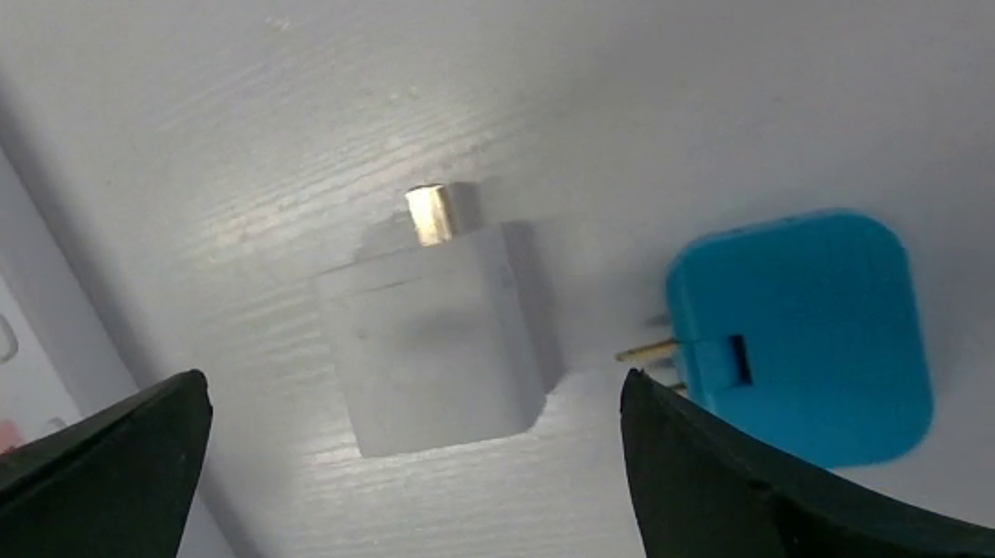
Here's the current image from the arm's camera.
Operator: Which direction, as seen by the camera, would carry the blue plug at (795, 323) toward the metal prong at (428, 200) rather than away from it: left or right?
Robot: left
Operator: If the image's left-right axis were kept as is, which side of the metal prong at (428, 200) would the blue plug at (795, 323) be on: left or right?
Robot: right
